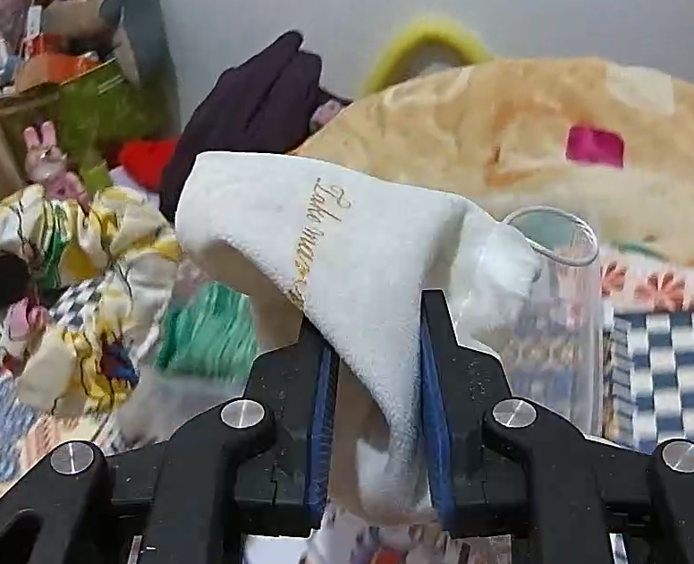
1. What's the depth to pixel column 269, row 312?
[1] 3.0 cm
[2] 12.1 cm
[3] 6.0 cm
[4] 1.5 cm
[2] 12.1 cm
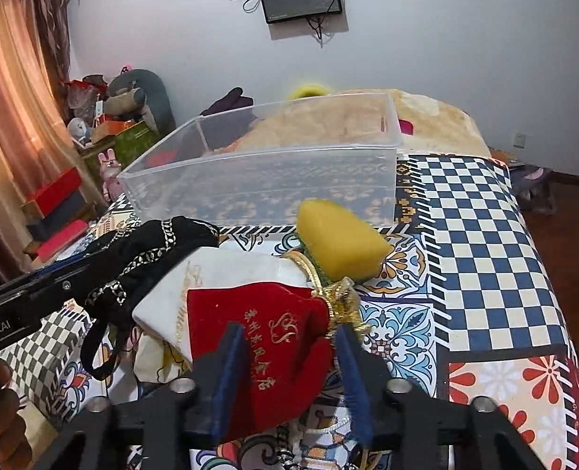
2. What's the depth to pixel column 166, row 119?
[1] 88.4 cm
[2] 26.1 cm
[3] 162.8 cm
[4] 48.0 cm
[3] 162.8 cm
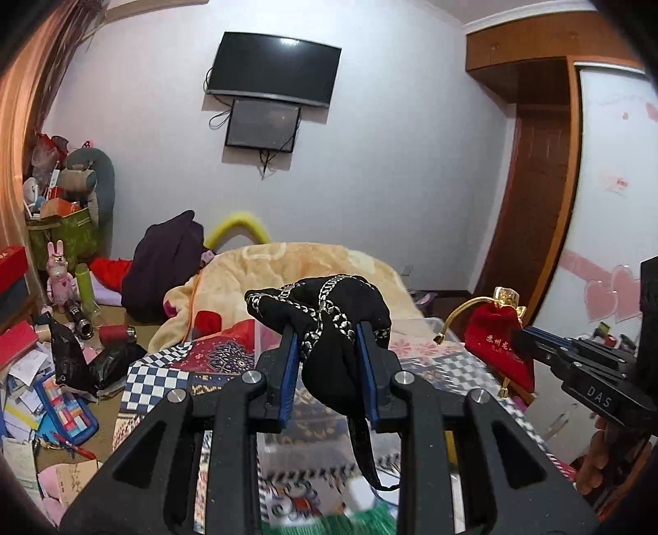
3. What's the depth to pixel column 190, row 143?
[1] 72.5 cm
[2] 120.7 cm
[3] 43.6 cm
[2] 120.7 cm
